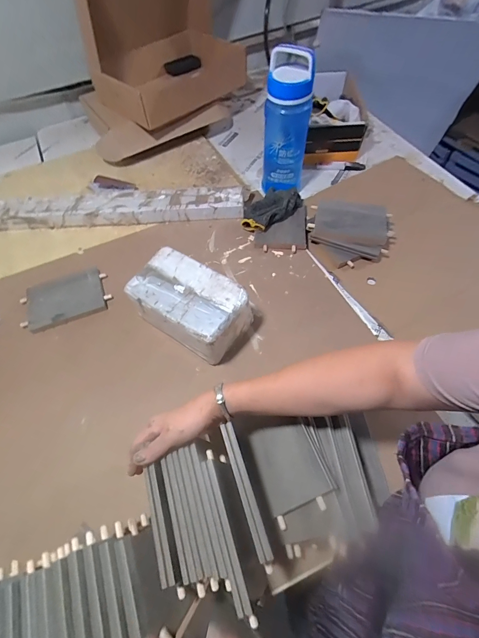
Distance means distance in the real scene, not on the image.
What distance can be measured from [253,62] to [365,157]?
2.255ft

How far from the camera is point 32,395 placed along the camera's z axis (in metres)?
0.547

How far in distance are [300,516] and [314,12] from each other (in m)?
1.751

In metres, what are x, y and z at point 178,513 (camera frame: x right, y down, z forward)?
(-0.072, 0.230, 0.349)

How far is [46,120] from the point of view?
3.396 feet

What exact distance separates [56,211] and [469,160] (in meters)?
1.718

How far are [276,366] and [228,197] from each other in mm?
444

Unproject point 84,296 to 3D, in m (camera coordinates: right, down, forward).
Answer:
(-0.323, -0.044, 0.639)

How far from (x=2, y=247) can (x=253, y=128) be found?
82.5cm

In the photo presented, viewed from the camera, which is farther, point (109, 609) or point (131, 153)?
point (131, 153)

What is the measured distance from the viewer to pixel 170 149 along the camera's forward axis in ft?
3.094

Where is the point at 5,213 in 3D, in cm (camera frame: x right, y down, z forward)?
(-58.0, -25.8, 76.6)

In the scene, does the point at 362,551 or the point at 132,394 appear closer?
the point at 362,551

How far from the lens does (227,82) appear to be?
3.740ft

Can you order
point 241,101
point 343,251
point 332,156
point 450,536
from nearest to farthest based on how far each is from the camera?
point 450,536
point 343,251
point 332,156
point 241,101

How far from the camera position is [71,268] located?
70.4cm

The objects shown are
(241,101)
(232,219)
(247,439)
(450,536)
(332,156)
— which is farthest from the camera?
(241,101)

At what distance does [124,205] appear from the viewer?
75.7 centimetres

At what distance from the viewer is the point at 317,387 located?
1.164ft

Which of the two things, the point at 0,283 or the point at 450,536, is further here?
the point at 0,283

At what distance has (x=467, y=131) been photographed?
1.449m

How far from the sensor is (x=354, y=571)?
0.329 metres

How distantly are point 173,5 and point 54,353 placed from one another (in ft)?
3.922
